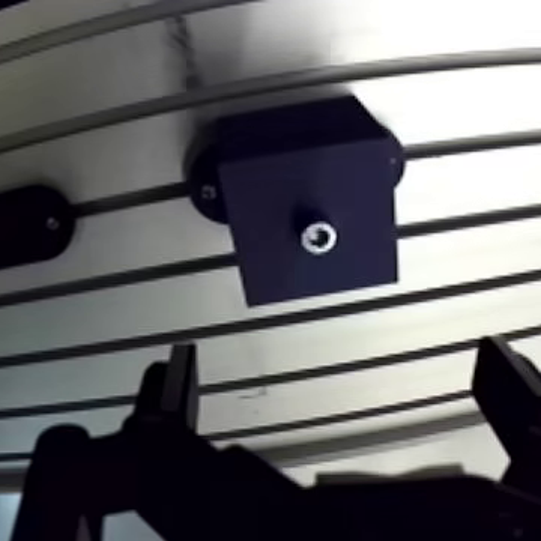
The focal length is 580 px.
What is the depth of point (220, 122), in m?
0.287
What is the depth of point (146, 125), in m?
0.297
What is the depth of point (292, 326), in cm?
37.2
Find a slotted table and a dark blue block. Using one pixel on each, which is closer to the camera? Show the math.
Slotted table: pixel (534, 164), depth: about 30.9 cm
Dark blue block: pixel (310, 196), depth: about 24.5 cm
Compare the depths: 24.5 < 30.9
Closer: dark blue block
